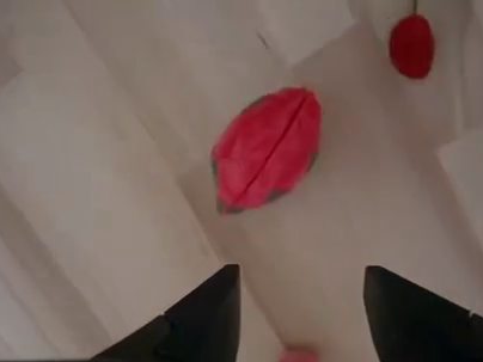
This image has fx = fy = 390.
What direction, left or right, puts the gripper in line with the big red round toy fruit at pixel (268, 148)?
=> left
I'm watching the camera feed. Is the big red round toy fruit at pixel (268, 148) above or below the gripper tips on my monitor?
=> above
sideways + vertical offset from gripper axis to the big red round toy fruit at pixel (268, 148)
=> left 10 mm, then up 25 mm
